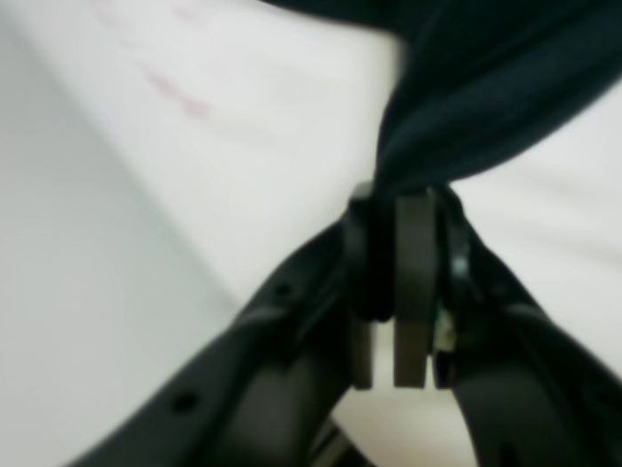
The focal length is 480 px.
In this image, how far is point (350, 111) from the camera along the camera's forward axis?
269 millimetres

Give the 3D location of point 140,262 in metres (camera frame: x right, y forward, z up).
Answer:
(-0.180, 0.565, -0.032)

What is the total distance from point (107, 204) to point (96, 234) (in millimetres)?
36

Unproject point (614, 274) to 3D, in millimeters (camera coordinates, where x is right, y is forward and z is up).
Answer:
(135, 194, -18)

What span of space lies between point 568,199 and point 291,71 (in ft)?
0.58

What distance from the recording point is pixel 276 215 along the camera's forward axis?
1.272ft

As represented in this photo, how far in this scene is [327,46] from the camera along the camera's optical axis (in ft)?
0.84

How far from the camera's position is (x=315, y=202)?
339mm

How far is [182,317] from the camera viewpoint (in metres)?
0.54

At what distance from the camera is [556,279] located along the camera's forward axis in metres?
0.22

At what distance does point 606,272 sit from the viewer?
19.7 centimetres

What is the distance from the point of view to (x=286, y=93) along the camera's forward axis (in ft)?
1.00

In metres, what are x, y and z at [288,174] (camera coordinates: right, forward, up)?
(-0.014, 0.348, 0.041)

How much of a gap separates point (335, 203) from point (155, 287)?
0.30 metres

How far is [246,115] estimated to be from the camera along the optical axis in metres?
0.35

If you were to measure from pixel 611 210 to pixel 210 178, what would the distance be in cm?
33.8
